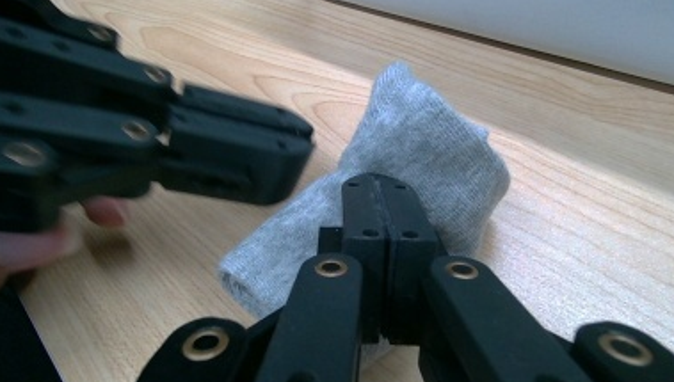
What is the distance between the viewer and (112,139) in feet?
0.288

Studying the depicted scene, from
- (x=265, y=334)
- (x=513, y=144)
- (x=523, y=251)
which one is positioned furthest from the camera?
(x=513, y=144)

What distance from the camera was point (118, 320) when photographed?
0.440ft

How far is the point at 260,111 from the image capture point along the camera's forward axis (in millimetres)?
111

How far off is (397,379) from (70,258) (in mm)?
139

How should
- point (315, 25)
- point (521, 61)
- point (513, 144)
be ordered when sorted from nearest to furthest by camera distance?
1. point (513, 144)
2. point (521, 61)
3. point (315, 25)

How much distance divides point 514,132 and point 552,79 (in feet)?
0.107

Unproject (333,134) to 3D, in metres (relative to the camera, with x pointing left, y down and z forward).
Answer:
(0.001, -0.024, 0.164)

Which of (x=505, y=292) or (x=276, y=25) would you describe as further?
(x=276, y=25)

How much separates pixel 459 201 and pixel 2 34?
117mm

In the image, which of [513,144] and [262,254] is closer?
[262,254]

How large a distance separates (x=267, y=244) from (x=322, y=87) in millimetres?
109

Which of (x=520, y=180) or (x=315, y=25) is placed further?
(x=315, y=25)

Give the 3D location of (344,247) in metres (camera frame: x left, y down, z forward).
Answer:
(-0.001, 0.011, 0.076)

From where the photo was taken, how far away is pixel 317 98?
18.0 centimetres

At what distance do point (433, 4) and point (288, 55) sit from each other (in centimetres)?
7.7

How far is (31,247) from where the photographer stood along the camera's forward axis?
96 millimetres

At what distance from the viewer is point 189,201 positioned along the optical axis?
0.160m

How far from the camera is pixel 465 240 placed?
0.096m

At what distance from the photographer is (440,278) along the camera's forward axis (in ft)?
0.224

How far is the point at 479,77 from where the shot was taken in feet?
0.537

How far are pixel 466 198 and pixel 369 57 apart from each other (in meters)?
0.118

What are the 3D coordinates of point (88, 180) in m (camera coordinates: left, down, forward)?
(0.057, -0.002, 0.089)
